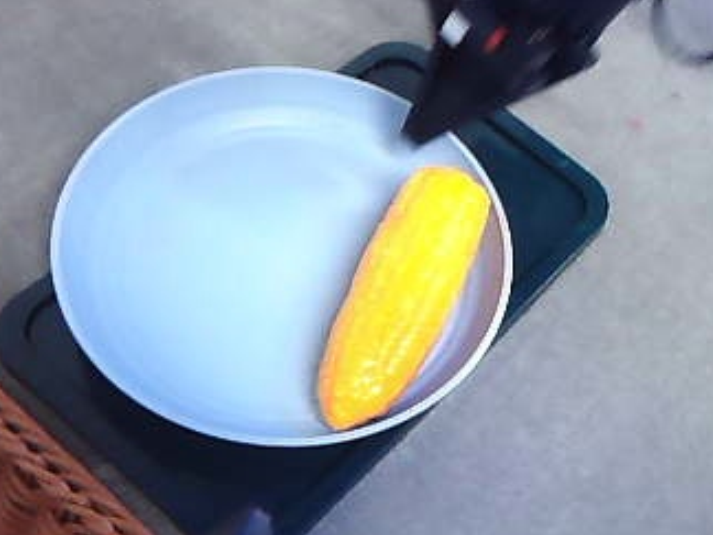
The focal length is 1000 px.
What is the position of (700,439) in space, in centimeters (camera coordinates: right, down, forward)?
(16.4, 8.3, 46.1)

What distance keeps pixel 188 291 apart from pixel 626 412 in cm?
21.5

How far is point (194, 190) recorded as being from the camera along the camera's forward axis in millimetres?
517

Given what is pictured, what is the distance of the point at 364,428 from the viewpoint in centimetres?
42.9

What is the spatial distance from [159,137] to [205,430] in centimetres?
16.9

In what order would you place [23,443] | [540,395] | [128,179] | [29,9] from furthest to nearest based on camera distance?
[29,9]
[128,179]
[540,395]
[23,443]

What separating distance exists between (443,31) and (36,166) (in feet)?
0.701

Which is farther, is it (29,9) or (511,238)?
(29,9)

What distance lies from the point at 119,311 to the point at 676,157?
0.311m

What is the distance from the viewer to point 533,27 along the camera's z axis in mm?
433

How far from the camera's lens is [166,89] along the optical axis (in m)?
0.517

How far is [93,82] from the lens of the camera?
0.557 m

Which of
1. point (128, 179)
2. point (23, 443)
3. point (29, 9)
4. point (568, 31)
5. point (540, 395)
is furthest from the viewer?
point (29, 9)

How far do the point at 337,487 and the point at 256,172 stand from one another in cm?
17.4

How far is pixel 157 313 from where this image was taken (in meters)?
0.476

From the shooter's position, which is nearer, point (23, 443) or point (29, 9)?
point (23, 443)

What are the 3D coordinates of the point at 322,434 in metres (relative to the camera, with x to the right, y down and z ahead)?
(-0.015, 0.073, 0.442)

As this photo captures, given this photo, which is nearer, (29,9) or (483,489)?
(483,489)

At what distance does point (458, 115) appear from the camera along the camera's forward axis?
18.87 inches

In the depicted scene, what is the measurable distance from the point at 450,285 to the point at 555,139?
14.2 cm

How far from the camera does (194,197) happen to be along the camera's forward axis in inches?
20.25

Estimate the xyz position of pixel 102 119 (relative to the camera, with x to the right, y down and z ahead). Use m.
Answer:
(-0.128, -0.076, 0.544)

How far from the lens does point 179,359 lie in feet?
1.517
